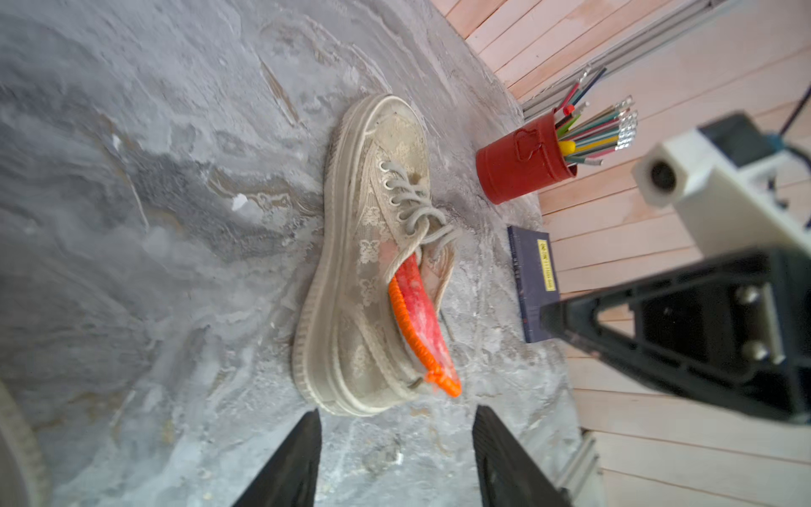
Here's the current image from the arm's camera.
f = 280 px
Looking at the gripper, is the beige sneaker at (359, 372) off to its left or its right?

Left

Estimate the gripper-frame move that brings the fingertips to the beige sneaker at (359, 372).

Left: 2.2 cm, then down: 4.0 cm, then forward: 5.7 cm

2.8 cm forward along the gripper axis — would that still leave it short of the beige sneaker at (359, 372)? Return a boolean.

True

